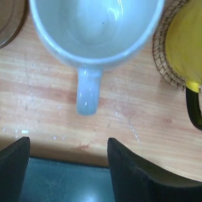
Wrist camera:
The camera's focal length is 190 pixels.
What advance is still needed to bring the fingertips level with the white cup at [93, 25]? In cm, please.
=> 11.4cm in the pointing direction.
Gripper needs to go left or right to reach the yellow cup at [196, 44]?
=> Should be right.
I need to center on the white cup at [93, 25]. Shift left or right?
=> It's right for the white cup at [93, 25].
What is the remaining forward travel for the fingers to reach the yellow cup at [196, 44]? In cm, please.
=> Still 4.2cm.
